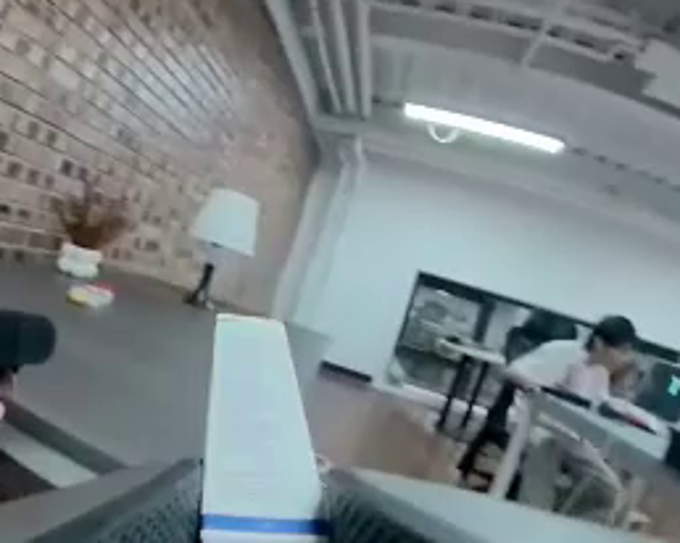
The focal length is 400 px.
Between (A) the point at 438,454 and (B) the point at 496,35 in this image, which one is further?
(A) the point at 438,454

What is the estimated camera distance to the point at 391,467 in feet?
7.328

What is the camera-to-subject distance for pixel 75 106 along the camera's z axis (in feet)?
3.176

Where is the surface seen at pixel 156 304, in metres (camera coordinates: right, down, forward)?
(-0.462, 0.085, 0.932)

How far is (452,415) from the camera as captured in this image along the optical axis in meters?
3.891

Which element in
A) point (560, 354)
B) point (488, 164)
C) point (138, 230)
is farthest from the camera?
point (488, 164)

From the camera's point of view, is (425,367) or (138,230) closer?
(138,230)

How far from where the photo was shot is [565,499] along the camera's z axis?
5.897 ft

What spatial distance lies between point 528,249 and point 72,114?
13.886ft

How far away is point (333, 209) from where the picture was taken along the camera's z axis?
164.42 inches

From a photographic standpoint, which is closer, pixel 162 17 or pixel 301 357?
pixel 301 357

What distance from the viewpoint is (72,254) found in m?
0.889

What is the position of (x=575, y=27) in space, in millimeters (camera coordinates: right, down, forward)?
(1382, -1348, 1956)

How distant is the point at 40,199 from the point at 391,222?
361.6 centimetres

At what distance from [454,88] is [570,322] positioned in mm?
2284

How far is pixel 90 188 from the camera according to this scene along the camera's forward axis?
3.761 ft

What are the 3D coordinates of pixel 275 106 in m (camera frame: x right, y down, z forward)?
(-0.424, -1.159, 2.637)

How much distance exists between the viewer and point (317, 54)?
10.099 ft

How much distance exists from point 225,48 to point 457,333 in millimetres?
3607

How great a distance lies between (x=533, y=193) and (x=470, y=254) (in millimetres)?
955

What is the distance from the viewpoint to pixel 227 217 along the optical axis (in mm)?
1114

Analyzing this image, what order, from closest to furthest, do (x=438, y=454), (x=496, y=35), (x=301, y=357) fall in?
(x=301, y=357)
(x=496, y=35)
(x=438, y=454)

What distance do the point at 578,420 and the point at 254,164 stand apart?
89.00 inches
